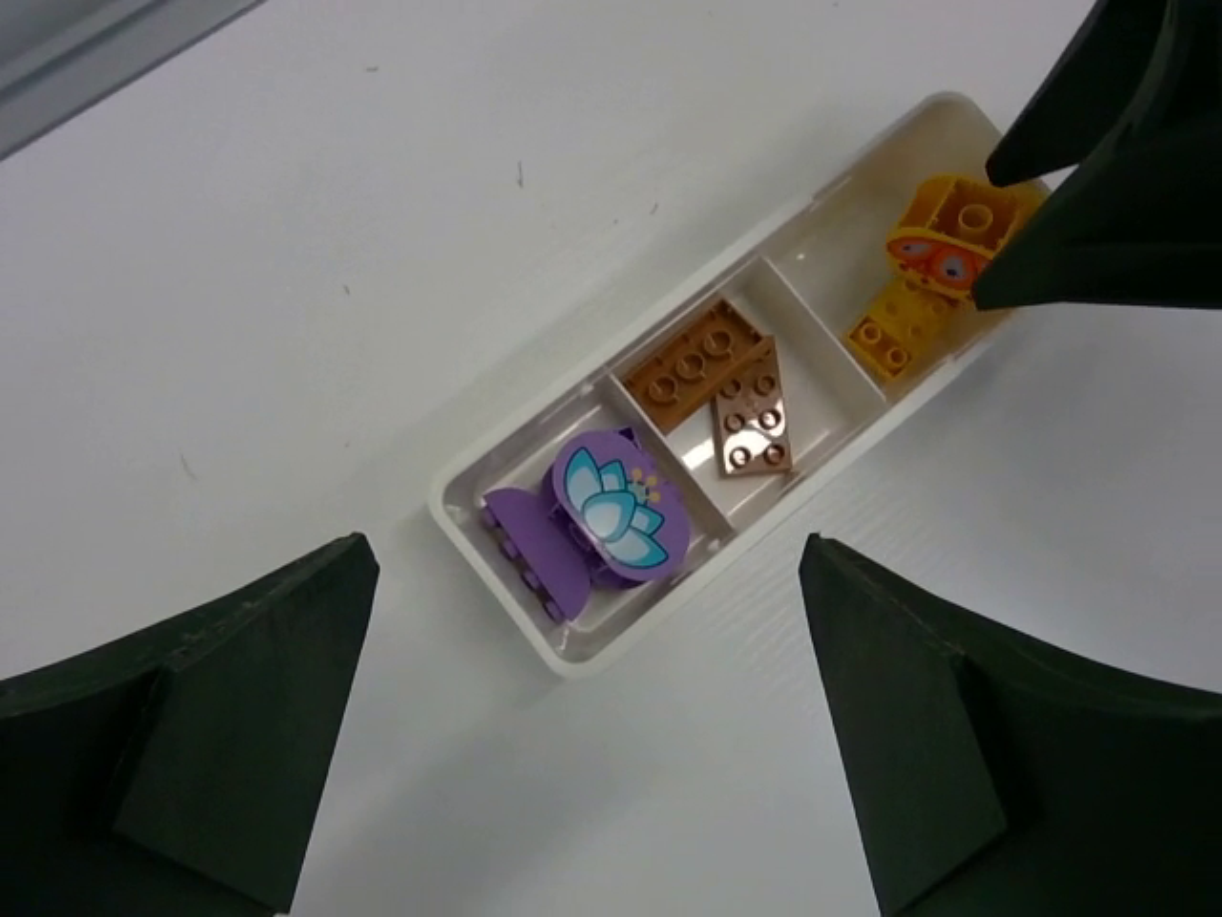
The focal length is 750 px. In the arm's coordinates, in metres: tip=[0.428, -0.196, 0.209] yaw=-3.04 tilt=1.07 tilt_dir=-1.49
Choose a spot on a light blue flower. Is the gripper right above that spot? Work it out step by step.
Light blue flower: at (611, 507)
Going straight down, the gripper lands at: (588, 581)
Gap right in the picture ≈ 0.009 m
Gap up in the picture ≈ 0.026 m
Picture right, in the arm's axes = (cos(yaw), sin(yaw)) = (cos(-3.04), sin(-3.04)) = (-0.995, -0.101)
Picture up, in the arm's axes = (-sin(yaw), cos(yaw)) = (0.101, -0.995)
Move = gap right × picture right + gap up × picture up = 0.009 × (-0.995, -0.101) + 0.026 × (0.101, -0.995) = (-0.006, -0.027) m
Target = tip + move = (0.428, -0.196) + (-0.006, -0.027) = (0.422, -0.223) m
Distance to move = √((-0.006)² + (-0.027)²) = 0.028 m
Lined up (within 0.02 m)? 0.028 ≥ 0.02, so no
